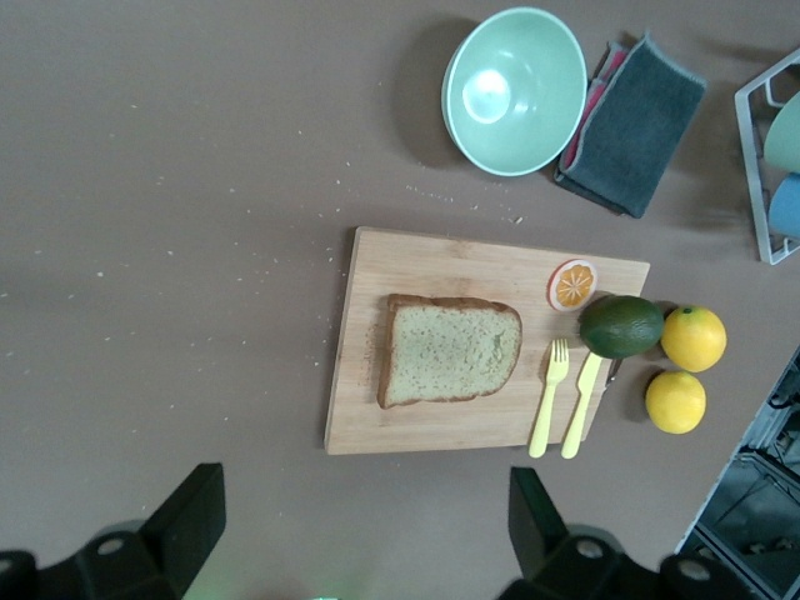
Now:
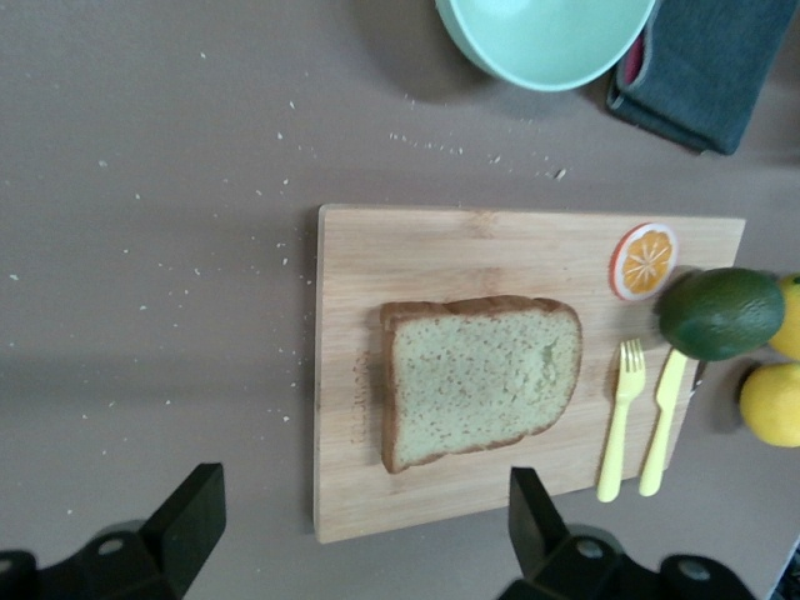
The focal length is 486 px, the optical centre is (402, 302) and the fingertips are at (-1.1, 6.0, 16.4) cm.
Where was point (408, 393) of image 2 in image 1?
[400, 354]
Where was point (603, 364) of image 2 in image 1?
[539, 354]
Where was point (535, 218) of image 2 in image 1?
[497, 248]
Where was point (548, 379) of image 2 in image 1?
[496, 358]
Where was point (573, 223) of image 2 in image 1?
[523, 254]
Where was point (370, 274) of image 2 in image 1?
[384, 274]
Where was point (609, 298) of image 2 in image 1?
[546, 307]
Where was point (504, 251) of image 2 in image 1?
[474, 268]
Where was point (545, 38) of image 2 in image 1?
[511, 138]
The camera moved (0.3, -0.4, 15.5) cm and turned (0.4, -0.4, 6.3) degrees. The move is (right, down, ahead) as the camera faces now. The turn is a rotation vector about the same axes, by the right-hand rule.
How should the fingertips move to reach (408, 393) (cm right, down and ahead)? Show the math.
Match in image 1: (400, 354)
Lens distortion: small
Corrected for the turn = (400, 354) rotated by (-0.4, 0.4, -6.3) degrees = (409, 357)
Shift in y = 357 - 393 = -36 px
Pixels from centre = 357 - 302 = 55 px
Depth = (focal length * move down - pixels from centre * move ahead) / shift = (486 * (-0.4) - 55 * 15.5) / (-36) = (-194.4 - 852.5) / (-36) = -1046.9 / (-36) = 29.1 cm
Right of the camera = (x - centre x) * depth / focal length = (408 - 402) * 29.1 / 486 = 0.4 cm
Down from the camera = (y - centre y) * depth / focal length = (393 - 302) * 29.1 / 486 = 5.4 cm
From the fingertips = (right, down, depth) - fingertips = (0.4, 5.4, 29.1) - (-1.1, 6.0, 16.4) = (1.5, -0.6, 12.7) cm
Between the fingers? no
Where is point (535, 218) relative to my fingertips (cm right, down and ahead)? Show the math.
Match in image 1: (497, 248)
Lens distortion: small
Corrected for the turn = (497, 248) rotated by (-0.4, 0.4, -6.3) degrees = (494, 241)
Shift in x = 494 - 535 = -41 px
Pixels from centre = 494 - 402 = 92 px
Depth = (focal length * move right - pixels from centre * move ahead) / shift = (486 * 0.3 - 92 * 15.5) / (-41) = (145.8 - 1426) / (-41) = -1280.2 / (-41) = 31.2 cm
Right of the camera = (x - centre x) * depth / focal length = (535 - 402) * 31.2 / 486 = 8.5 cm
Down from the camera = (y - centre y) * depth / focal length = (218 - 302) * 31.2 / 486 = -5.4 cm
From the fingertips = (right, down, depth) - fingertips = (8.5, -5.4, 31.2) - (-1.1, 6.0, 16.4) = (9.6, -11.4, 14.8) cm
Between the fingers? no
